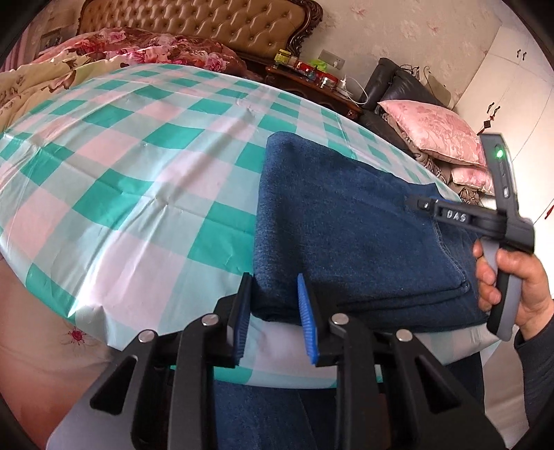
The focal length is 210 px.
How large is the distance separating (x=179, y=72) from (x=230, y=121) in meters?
0.301

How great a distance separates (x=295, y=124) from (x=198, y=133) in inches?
7.24

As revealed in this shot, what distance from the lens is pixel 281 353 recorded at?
0.109 meters

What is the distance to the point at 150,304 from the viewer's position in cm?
9.8

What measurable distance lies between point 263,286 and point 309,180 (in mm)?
118

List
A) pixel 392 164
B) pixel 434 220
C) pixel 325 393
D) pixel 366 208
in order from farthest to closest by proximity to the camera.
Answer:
pixel 392 164 → pixel 434 220 → pixel 366 208 → pixel 325 393

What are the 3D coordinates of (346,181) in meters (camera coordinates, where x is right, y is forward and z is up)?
(0.077, 0.222, 0.049)

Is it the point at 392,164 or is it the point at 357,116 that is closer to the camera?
the point at 392,164

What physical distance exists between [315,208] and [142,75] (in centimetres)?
46.8

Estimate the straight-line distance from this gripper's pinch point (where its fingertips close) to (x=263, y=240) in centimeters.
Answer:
2.8

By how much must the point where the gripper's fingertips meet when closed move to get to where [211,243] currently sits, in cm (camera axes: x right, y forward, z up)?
(-4.4, 0.8, 2.3)

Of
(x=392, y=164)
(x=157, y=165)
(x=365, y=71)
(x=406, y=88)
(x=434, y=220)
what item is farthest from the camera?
(x=365, y=71)

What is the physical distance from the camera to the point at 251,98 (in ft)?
1.212

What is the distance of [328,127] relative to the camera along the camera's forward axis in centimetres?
39.7

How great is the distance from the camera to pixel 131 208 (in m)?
0.131

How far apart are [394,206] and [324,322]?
0.714 ft

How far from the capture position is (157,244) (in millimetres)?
122

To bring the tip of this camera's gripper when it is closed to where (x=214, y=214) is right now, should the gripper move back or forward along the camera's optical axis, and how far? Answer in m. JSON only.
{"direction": "forward", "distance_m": 0.024}

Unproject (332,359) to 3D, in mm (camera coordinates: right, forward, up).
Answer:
(20, 62, -47)

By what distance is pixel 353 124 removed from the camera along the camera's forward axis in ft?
1.679

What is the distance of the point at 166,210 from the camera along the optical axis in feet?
0.463

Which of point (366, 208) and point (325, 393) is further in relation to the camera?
point (366, 208)

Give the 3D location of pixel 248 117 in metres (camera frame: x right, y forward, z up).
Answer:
(-0.044, 0.292, 0.166)

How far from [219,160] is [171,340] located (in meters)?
0.173

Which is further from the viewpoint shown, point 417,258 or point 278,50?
point 278,50

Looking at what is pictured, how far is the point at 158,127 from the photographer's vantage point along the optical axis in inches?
8.08

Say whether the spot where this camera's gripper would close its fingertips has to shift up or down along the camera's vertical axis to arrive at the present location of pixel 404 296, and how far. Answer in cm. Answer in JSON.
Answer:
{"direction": "down", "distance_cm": 2.2}
